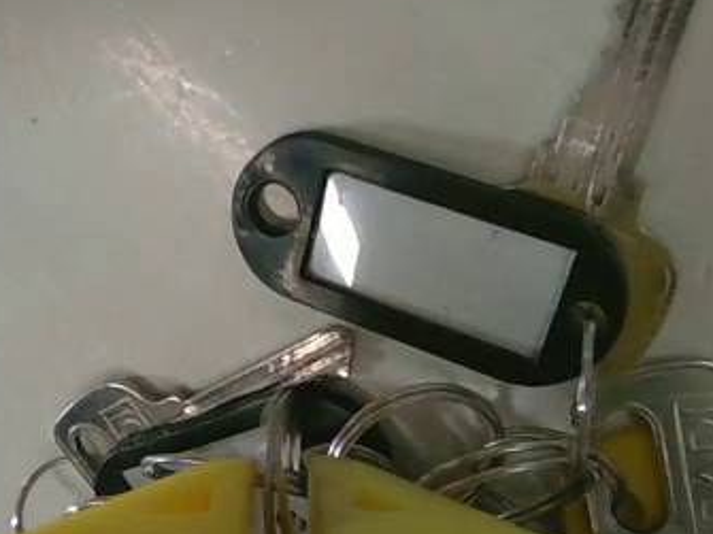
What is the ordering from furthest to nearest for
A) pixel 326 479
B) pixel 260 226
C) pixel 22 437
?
pixel 22 437, pixel 260 226, pixel 326 479

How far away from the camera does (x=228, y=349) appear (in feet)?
0.39

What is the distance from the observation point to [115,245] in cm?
11.7

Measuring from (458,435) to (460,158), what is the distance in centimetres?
3.7

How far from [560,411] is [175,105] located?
6.2 cm

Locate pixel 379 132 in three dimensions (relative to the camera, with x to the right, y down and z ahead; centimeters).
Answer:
(0.3, -1.6, 10.1)

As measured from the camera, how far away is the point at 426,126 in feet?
0.33

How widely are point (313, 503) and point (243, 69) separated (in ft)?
0.17

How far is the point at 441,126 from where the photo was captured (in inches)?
3.89

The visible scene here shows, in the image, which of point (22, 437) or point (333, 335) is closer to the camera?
point (333, 335)

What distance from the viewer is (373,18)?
0.10 meters

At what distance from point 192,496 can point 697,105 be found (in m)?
0.07

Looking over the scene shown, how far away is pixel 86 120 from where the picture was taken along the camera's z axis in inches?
4.34

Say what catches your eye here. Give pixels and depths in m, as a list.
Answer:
- black-tagged key (439, 254): 0.102 m

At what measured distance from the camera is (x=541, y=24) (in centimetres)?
9.2

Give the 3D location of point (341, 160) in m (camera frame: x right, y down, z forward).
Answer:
(-0.002, -0.013, 0.101)

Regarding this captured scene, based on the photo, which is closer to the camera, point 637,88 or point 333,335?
point 637,88

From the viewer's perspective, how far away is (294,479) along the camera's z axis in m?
0.12
